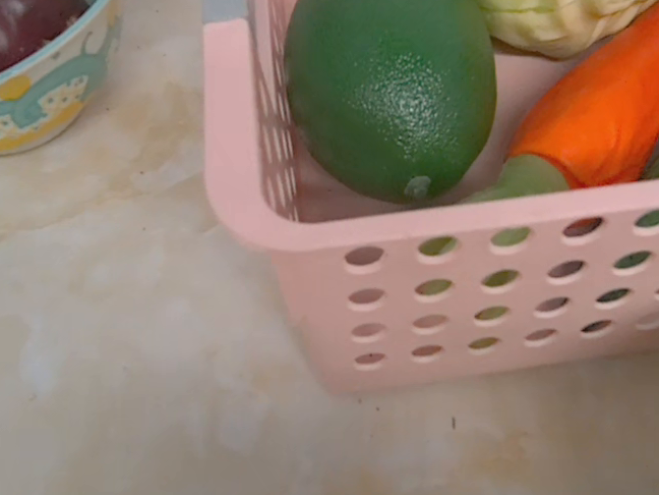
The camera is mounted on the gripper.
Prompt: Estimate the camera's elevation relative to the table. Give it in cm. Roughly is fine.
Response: approx. 18 cm

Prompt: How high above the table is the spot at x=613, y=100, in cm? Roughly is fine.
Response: approx. 3 cm

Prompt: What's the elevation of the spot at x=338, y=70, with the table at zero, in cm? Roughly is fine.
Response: approx. 5 cm

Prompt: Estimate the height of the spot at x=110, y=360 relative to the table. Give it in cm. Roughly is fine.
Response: approx. 0 cm

